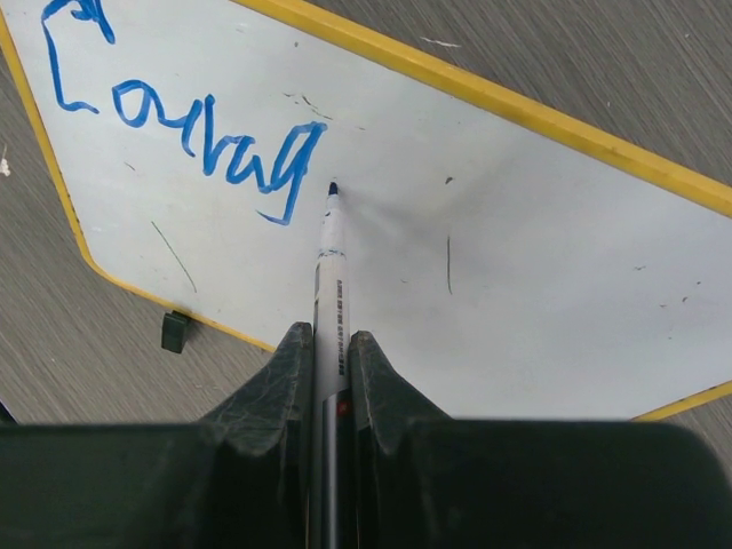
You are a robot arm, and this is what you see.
The marker near (331, 269) — depth?
Answer:
14.6cm.
Does the gap between the lens and point (84, 271) exceed 20cm? (yes/no)
Answer:
Yes.
So how far is the marker near (331, 269) from point (722, 237)?
Answer:
10.9cm.
Q: distance between point (142, 49) and point (98, 164)?
Answer:
7.4cm.
How much is the distance from point (252, 129) to point (431, 146)?
Answer:
6.1cm.
Pick the nearer of point (252, 129) and point (104, 195).
Answer:
Point (252, 129).
Report the depth value at point (98, 164).
Answer:
20.7cm.
Let me check the distance from point (84, 271) to point (104, 195).
Answer:
11.7cm.
